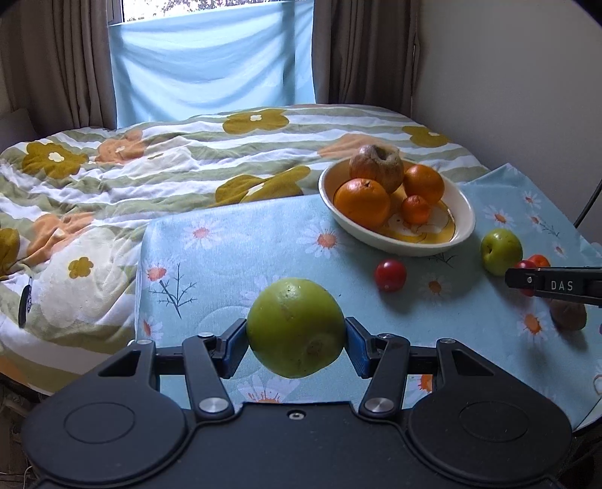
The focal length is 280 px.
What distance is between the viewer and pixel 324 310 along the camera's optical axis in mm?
126

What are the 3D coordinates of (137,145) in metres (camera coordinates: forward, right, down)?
(0.928, -0.640, -0.466)

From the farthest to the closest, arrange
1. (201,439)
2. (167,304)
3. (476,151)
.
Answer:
(476,151), (167,304), (201,439)

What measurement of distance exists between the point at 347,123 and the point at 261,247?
938mm

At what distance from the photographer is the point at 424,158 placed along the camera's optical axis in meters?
0.834

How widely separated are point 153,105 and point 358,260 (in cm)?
153.7

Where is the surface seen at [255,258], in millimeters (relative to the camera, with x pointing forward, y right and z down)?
(288, -42, -2)

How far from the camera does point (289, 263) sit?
0.932 feet

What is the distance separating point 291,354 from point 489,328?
0.221 m

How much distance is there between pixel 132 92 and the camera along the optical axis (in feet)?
3.726

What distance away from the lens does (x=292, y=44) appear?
119.9cm

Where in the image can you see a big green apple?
(296, 327)

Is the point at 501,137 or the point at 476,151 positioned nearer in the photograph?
the point at 501,137

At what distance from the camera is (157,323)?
0.231m

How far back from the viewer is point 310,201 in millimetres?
359

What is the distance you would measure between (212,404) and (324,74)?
1.584 meters

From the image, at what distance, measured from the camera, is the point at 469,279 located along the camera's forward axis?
26.7cm

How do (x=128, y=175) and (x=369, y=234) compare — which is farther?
(x=128, y=175)
